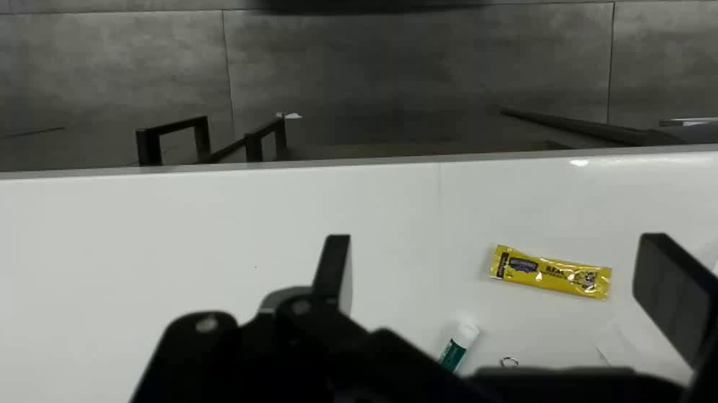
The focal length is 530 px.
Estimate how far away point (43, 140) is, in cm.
129.4
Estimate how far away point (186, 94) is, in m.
1.303
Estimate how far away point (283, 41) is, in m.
1.281
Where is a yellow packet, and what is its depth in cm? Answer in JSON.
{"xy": [552, 274], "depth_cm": 45.3}
